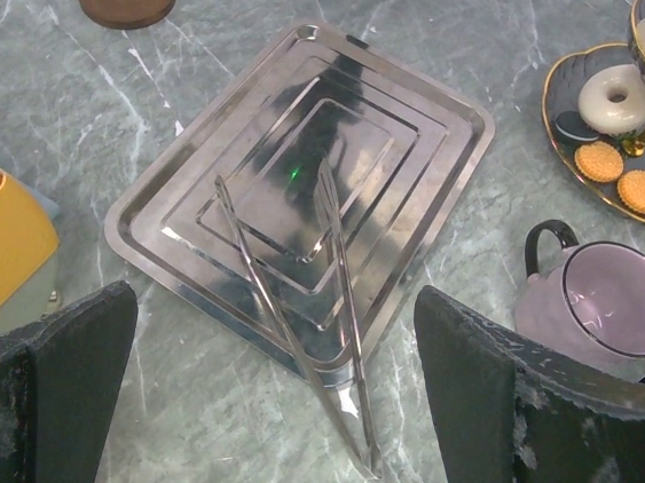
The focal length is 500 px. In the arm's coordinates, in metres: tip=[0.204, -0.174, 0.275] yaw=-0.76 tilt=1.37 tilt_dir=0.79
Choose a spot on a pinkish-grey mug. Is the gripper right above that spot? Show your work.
Pinkish-grey mug: pixel (597, 309)
Where the gripper would land: (253, 411)
Error right in the image: about 0.288 m
Error up in the image: about 0.083 m
Image right, in the arm's axes = (cos(yaw), sin(yaw)) = (cos(-0.76), sin(-0.76)) = (0.725, -0.689)
Image up, in the arm's axes = (-sin(yaw), cos(yaw)) = (0.689, 0.725)
Move = error right * image right + error up * image up = 0.288 * (0.725, -0.689) + 0.083 * (0.689, 0.725) = (0.266, -0.138) m
Target = tip + move = (0.204, -0.174) + (0.266, -0.138) = (0.470, -0.312) m
Distance to move = sqrt(0.266^2 + (-0.138)^2) = 0.300 m
Lined up (within 0.02 m)? 0.300 >= 0.02, so no
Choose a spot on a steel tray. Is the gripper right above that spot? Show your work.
Steel tray: pixel (327, 101)
Where the gripper would land: (253, 411)
Error right in the image: about 0.063 m
Error up in the image: about 0.315 m
Image right, in the arm's axes = (cos(yaw), sin(yaw)) = (cos(-0.76), sin(-0.76)) = (0.725, -0.689)
Image up, in the arm's axes = (-sin(yaw), cos(yaw)) = (0.689, 0.725)
Move = error right * image right + error up * image up = 0.063 * (0.725, -0.689) + 0.315 * (0.689, 0.725) = (0.263, 0.185) m
Target = tip + move = (0.204, -0.174) + (0.263, 0.185) = (0.467, 0.011) m
Distance to move = sqrt(0.263^2 + 0.185^2) = 0.322 m
Lined up (within 0.02 m)? 0.322 >= 0.02, so no
